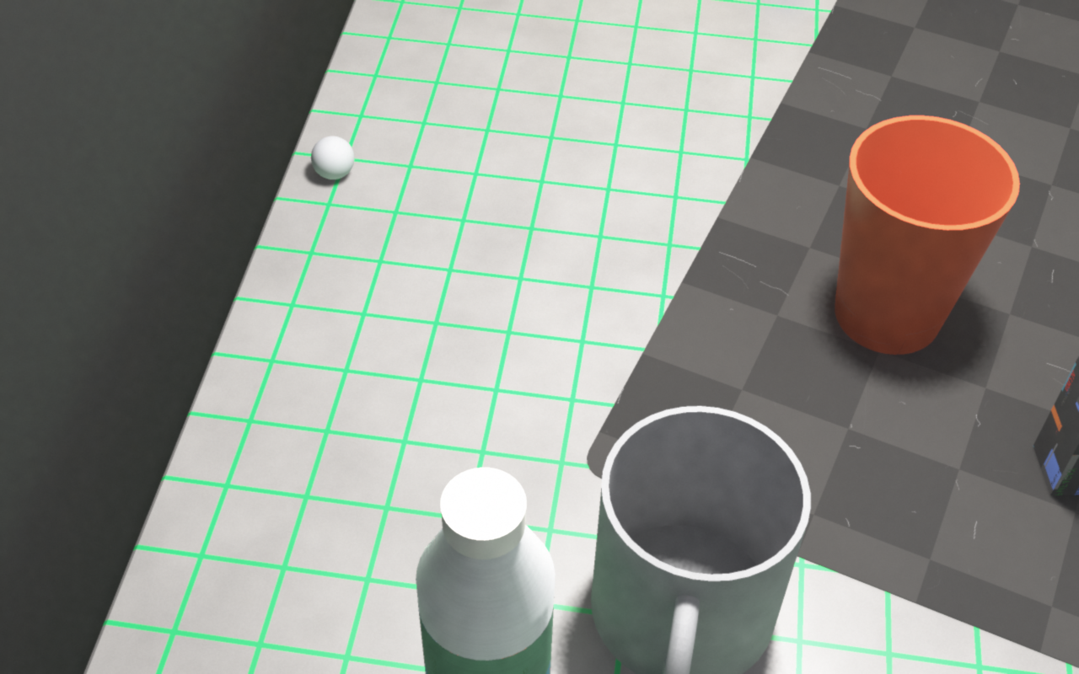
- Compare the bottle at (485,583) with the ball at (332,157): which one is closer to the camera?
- The bottle
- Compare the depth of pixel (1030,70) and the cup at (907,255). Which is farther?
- Pixel (1030,70)
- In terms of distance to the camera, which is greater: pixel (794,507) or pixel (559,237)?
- Pixel (559,237)
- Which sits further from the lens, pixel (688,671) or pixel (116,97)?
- Pixel (116,97)
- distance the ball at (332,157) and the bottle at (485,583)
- 38.7 centimeters
